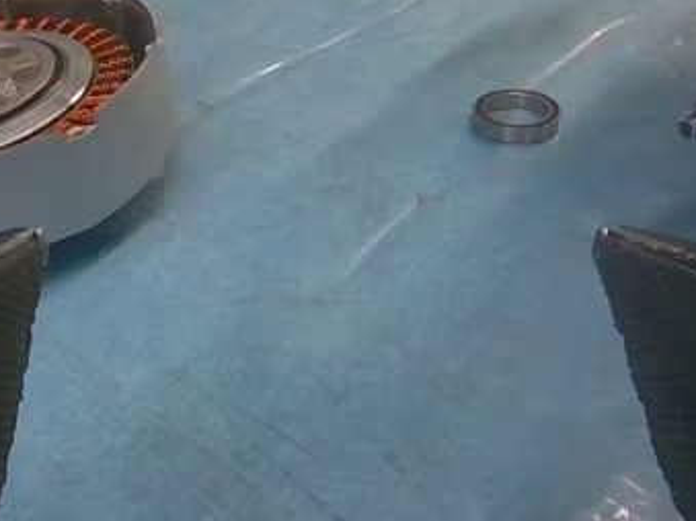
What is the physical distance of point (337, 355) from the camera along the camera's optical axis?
15.1 centimetres

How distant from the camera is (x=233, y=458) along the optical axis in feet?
0.44

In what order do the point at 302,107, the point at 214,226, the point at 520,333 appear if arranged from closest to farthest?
the point at 520,333, the point at 214,226, the point at 302,107

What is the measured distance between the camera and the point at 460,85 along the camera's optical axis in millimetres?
220

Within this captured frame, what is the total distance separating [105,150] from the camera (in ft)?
0.53

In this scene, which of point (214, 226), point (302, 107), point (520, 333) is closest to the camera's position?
point (520, 333)

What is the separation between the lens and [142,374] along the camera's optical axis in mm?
148

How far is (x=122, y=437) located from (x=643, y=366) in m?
0.08

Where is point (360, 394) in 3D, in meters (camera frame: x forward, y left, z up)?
(0.144, -0.002, -0.023)

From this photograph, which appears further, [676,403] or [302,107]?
[302,107]

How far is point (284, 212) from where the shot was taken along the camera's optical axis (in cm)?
18.2

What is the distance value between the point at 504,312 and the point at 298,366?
4.0cm

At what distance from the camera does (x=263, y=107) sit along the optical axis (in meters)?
0.22

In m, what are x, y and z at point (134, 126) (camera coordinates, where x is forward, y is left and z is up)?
(0.168, 0.046, 0.029)

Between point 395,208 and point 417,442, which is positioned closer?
point 417,442

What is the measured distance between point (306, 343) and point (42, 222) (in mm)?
59

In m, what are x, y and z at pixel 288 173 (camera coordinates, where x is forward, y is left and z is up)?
(0.193, 0.014, 0.021)

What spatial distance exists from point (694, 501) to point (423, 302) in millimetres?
75

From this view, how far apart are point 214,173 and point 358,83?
0.05 meters

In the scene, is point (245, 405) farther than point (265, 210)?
No

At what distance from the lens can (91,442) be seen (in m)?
0.14

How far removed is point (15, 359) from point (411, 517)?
0.216 feet

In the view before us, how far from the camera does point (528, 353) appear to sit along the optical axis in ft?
0.49
